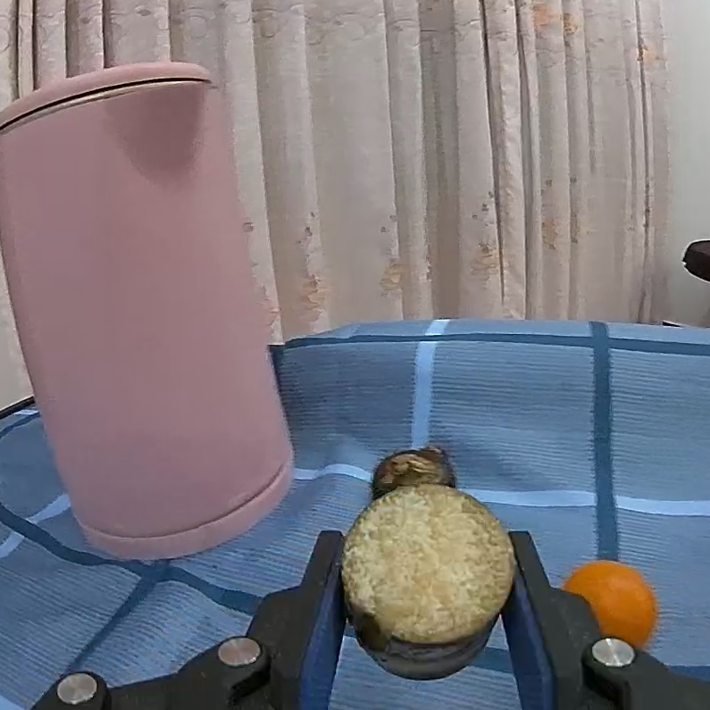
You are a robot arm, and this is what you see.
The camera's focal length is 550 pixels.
Q: If the cut fruit seen at (426,581) is to end up where the tall matte pink cylinder seen at (137,319) is now, must it go left or right in the camera view?
A: left
Q: Placing cropped thumbnails of the tall matte pink cylinder seen at (137,319) and the cut fruit seen at (426,581) side by side in their original left-to-right order, which would be at the left end, the cut fruit seen at (426,581) or the tall matte pink cylinder seen at (137,319)?
A: the tall matte pink cylinder
Q: Of the statements the tall matte pink cylinder seen at (137,319) is nearer or the cut fruit seen at (426,581) is nearer, regarding closeness to the lens, which one is an error?
A: the tall matte pink cylinder is nearer
Q: When rendering a z-buffer whose values increase with distance from the camera, which has the larger value, the tall matte pink cylinder seen at (137,319) or the cut fruit seen at (426,581)?
A: the tall matte pink cylinder
Q: Poking the checked blue cloth seen at (680,417) so it moves toward the image's vertical centre line: left or right side?
A: right
